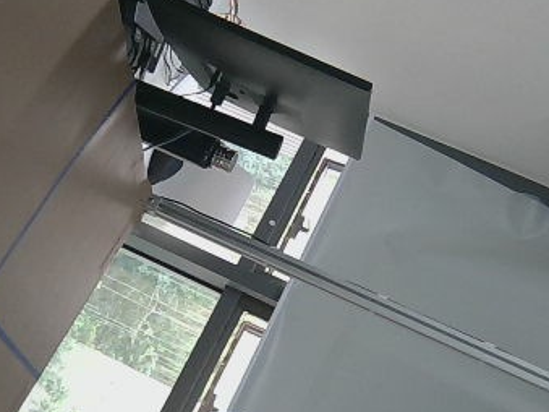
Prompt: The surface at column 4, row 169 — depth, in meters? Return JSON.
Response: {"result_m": 0.936}

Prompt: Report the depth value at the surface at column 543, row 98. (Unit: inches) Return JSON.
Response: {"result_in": 101.1}

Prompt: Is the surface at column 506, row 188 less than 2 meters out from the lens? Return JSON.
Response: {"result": false}

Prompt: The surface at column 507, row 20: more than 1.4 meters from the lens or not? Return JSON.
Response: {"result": true}

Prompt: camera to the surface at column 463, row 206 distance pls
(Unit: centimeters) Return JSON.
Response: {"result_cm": 296.9}

